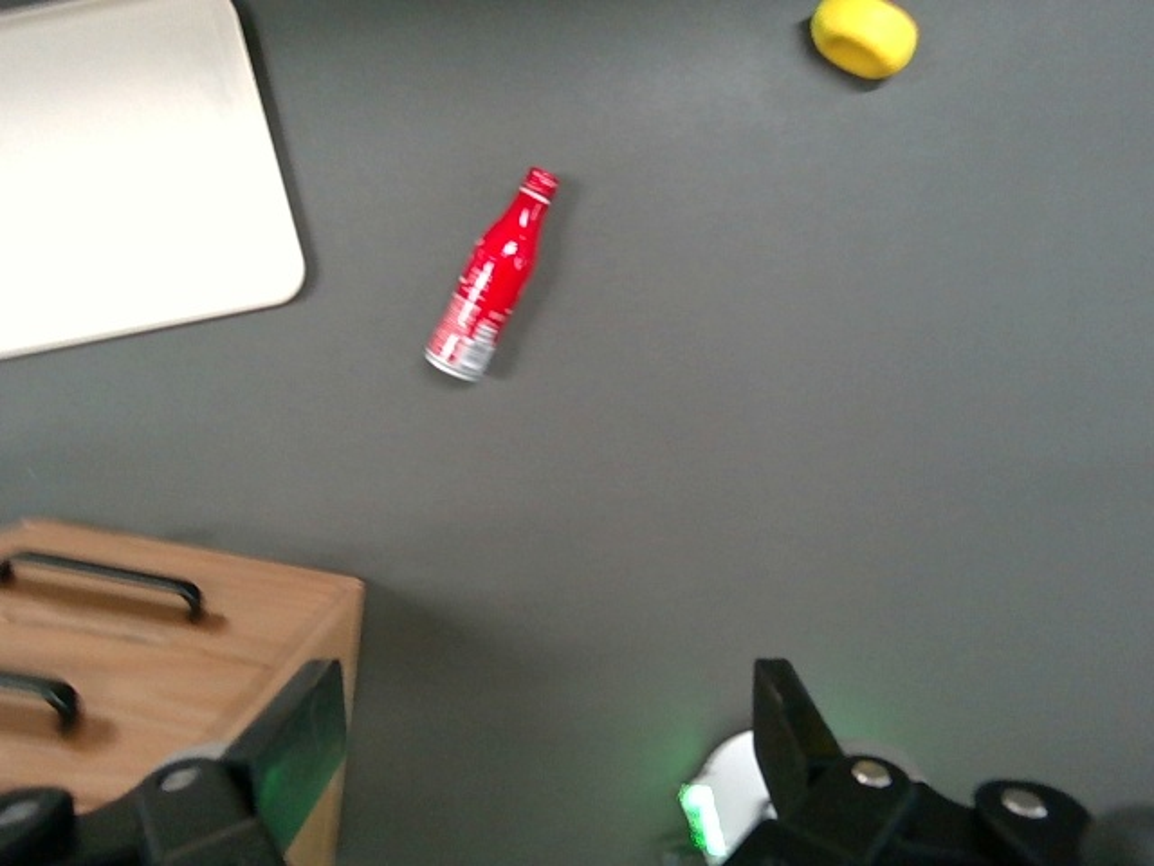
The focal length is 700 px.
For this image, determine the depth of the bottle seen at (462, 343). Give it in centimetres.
about 58.5 centimetres

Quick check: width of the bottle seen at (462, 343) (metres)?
about 0.049 metres

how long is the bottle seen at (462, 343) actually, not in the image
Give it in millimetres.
about 184 millimetres

